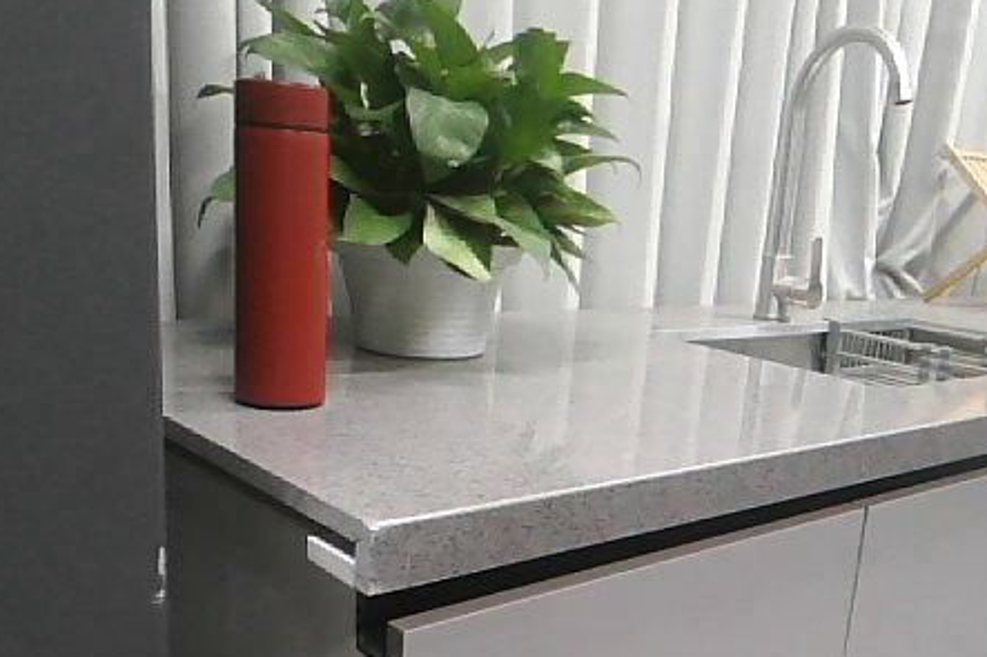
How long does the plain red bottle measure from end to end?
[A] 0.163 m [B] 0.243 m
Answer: B
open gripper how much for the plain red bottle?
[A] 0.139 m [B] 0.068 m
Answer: B
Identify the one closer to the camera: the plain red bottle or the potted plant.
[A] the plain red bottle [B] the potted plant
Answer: A
